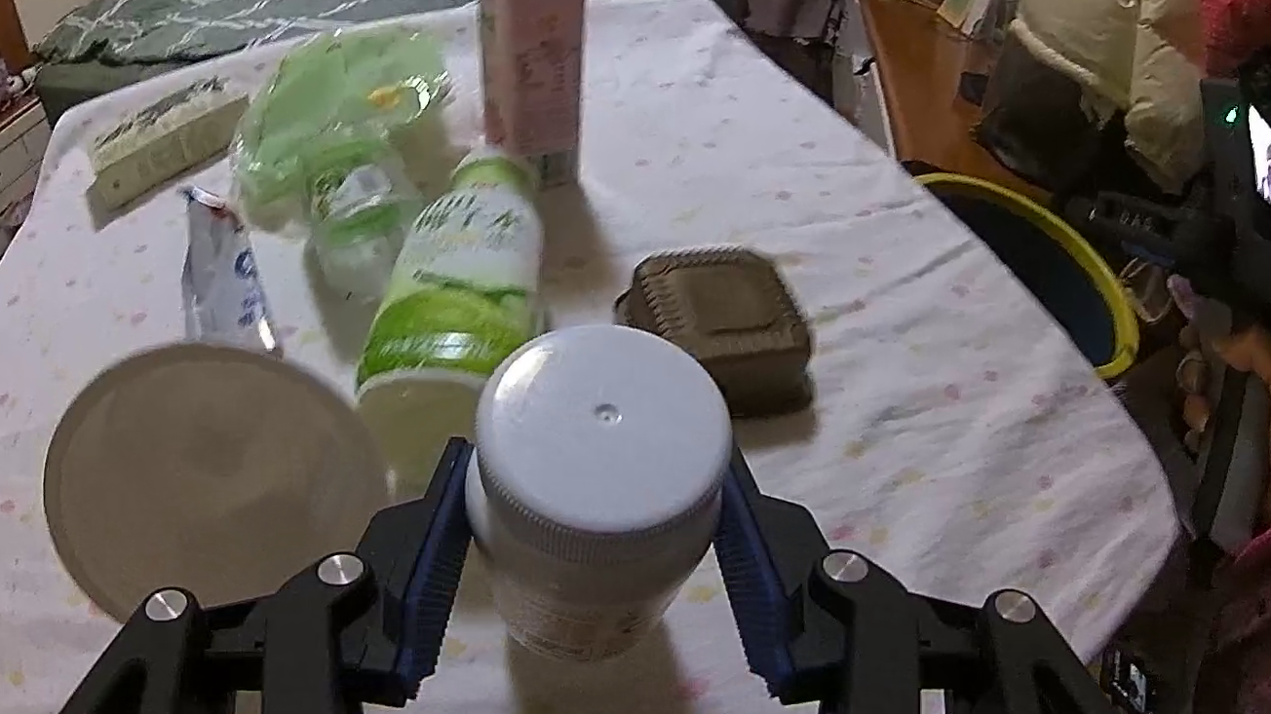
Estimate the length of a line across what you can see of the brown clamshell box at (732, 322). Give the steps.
Actual size ≈ 8.0 cm
Edges: (649, 255), (812, 387)
Apparent size = √((812 - 649)² + (387 - 255)²) = 210 px
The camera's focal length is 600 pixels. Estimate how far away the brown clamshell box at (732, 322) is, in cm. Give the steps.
Depth = focal length · actual size / apparent size = 600 · 8.0 / 210 = 22.9 cm
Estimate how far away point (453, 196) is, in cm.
22.1
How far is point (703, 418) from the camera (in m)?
0.091
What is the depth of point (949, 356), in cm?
23.5
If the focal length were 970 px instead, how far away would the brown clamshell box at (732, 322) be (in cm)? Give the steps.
Depth = focal length · actual size / apparent size = 970 · 8.0 / 210 = 37.0 cm
